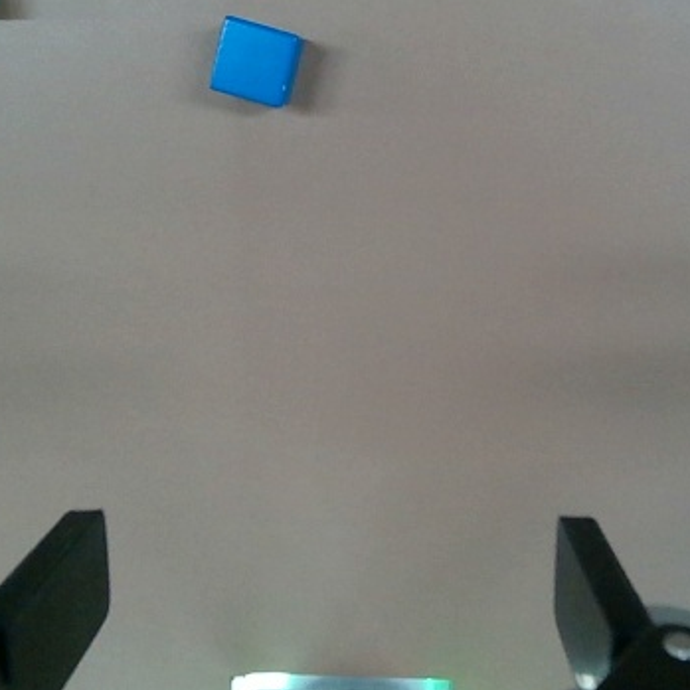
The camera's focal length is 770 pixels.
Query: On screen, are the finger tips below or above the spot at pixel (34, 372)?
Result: The finger tips appear below the spot at pixel (34, 372) in the image.
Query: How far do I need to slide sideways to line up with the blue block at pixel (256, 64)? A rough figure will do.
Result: Estimate: 3 inches to the left.
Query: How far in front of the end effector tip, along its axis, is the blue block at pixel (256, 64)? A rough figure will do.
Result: The blue block at pixel (256, 64): 14 inches.
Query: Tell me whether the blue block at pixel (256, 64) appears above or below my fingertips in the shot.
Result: The blue block at pixel (256, 64) appears above the fingertips in the shot.
